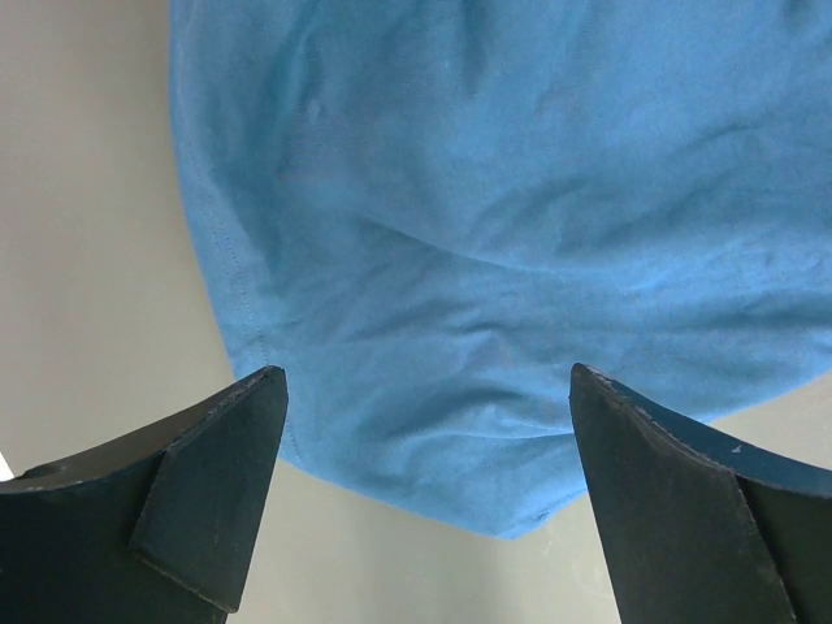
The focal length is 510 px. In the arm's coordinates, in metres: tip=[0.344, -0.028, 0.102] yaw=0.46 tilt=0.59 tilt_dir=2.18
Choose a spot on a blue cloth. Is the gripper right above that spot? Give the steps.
Blue cloth: at (451, 200)
Spot straight below the gripper: (446, 302)
Offset right in the picture ≈ 0.003 m
Offset up in the picture ≈ 0.046 m
Picture right, in the arm's axes = (cos(yaw), sin(yaw)) = (cos(0.46), sin(0.46)) = (0.896, 0.444)
Picture up, in the arm's axes = (-sin(yaw), cos(yaw)) = (-0.444, 0.896)
Move = offset right × picture right + offset up × picture up = 0.003 × (0.896, 0.444) + 0.046 × (-0.444, 0.896) = (-0.018, 0.043) m
New position = tip + move = (0.344, -0.028) + (-0.018, 0.043) = (0.326, 0.015) m
Length of the move = √((-0.018)² + 0.043²) = 0.047 m
Lined up (within 0.02 m)? 0.047 ≥ 0.02, so no
